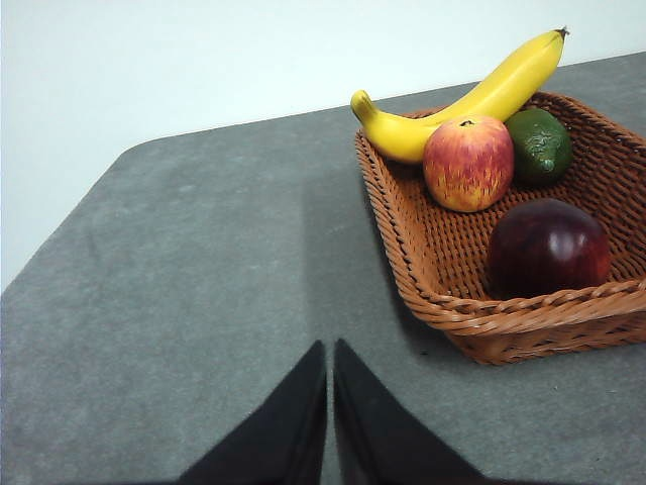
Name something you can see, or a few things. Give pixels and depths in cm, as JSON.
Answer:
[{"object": "red-and-yellow apple", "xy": [469, 163], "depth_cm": 33.9}, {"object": "banana", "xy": [474, 96], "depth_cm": 40.6}, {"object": "dark green fruit", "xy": [540, 144], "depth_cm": 36.0}, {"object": "wicker basket", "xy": [474, 321], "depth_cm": 20.6}]

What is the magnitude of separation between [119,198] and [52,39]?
275mm

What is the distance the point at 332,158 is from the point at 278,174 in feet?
0.227

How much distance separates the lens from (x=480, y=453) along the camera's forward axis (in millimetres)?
217

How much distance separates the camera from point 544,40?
0.396m

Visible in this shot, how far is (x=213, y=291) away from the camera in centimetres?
35.9

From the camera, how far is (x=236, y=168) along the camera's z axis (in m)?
0.570

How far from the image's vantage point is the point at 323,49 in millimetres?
675

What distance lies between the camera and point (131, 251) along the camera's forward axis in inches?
17.13

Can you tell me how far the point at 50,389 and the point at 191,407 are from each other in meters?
0.104

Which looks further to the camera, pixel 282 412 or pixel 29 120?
pixel 29 120

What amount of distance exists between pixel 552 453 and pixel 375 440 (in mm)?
178

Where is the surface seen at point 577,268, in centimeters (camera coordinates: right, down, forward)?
(12.8, 1.3, 23.9)

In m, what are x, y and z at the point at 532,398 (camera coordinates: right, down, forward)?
(0.104, 0.080, 0.237)

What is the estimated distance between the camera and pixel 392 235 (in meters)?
0.277

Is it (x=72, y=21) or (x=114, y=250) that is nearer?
(x=114, y=250)

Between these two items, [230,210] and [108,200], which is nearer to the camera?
[230,210]

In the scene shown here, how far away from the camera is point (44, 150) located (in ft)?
2.303
